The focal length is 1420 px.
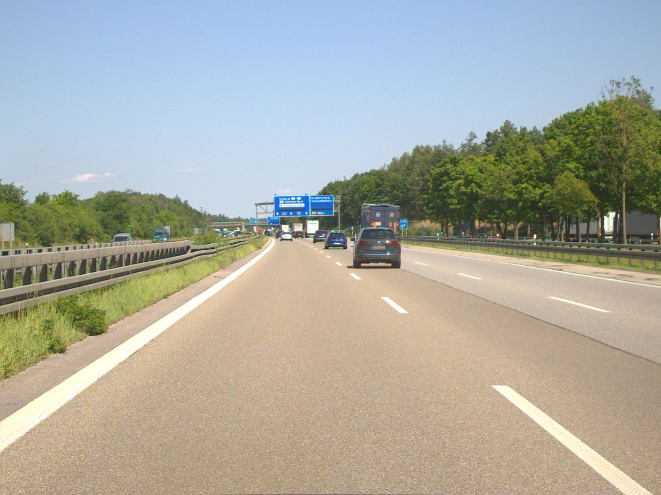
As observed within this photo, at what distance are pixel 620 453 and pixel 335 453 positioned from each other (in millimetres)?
1881

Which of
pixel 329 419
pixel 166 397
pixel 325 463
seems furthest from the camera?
pixel 166 397

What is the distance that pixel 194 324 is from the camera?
21.3 meters

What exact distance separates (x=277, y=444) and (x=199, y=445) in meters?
0.54

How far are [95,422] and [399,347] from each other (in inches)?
288

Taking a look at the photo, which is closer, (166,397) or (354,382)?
(166,397)

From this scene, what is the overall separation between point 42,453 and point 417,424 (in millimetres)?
2925

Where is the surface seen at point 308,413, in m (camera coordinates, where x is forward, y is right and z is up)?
(11.26, -0.18, -1.32)

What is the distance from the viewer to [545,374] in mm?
14439

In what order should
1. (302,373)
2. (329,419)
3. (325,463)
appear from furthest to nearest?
(302,373) > (329,419) > (325,463)

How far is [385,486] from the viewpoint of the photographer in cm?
820

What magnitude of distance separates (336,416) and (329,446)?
56.6 inches

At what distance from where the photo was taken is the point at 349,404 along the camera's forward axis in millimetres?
11989

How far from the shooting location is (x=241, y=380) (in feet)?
44.9

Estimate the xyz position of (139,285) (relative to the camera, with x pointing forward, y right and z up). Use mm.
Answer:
(27232, -3672, -732)

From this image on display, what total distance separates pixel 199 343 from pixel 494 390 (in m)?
5.85

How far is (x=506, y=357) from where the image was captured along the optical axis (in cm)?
1625

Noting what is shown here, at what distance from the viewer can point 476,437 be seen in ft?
33.1

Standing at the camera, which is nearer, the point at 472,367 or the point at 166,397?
the point at 166,397

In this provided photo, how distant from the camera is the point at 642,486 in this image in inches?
322

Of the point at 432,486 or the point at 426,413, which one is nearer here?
the point at 432,486

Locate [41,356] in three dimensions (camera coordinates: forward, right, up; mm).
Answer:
(15473, -3167, -1187)

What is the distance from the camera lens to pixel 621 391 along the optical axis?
1283 centimetres
